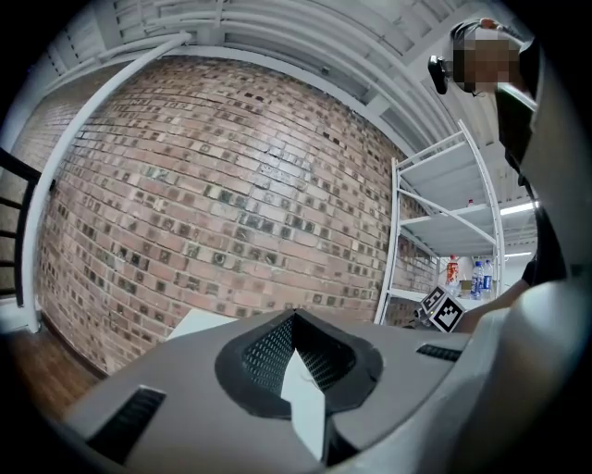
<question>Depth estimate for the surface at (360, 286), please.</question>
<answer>About 70.1 centimeters</answer>
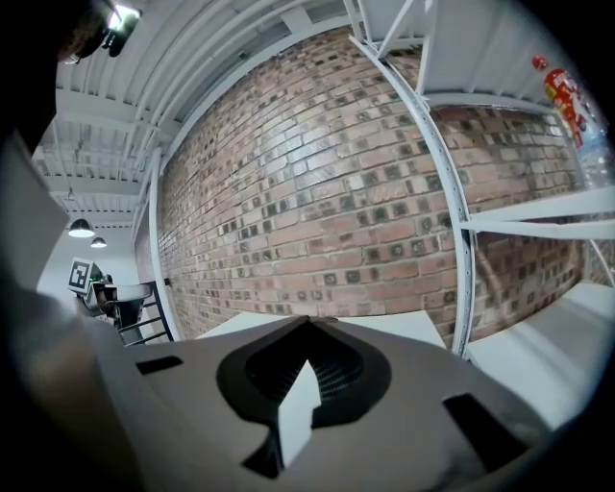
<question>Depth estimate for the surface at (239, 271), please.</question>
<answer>About 69.0 centimeters</answer>
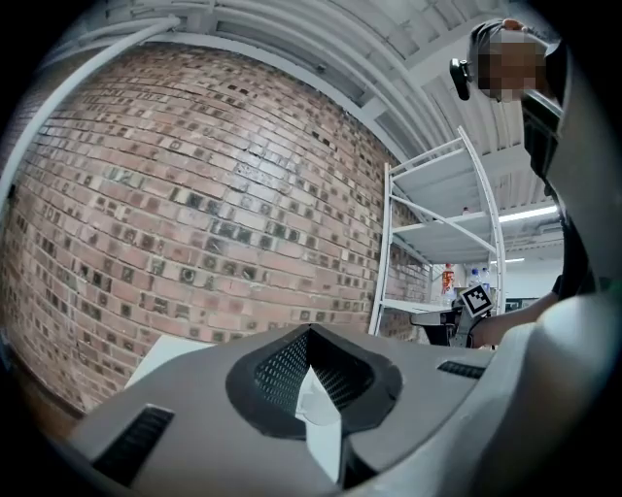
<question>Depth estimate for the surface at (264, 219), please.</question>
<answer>About 53.4 centimeters</answer>
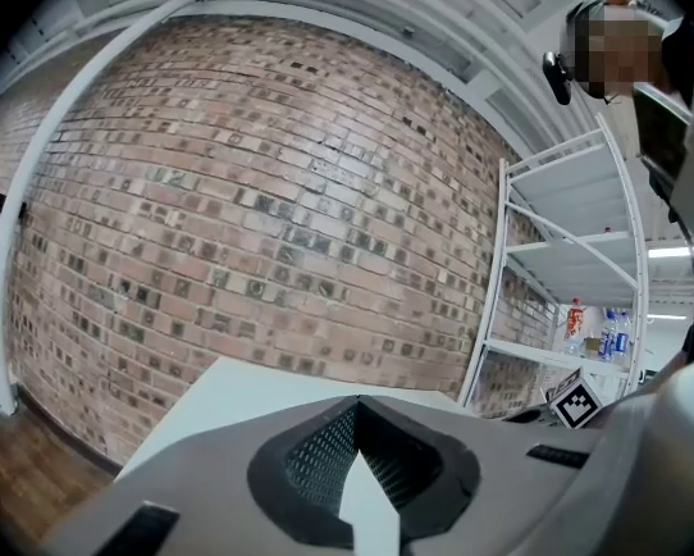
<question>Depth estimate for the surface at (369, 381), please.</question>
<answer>About 59.5 centimeters</answer>
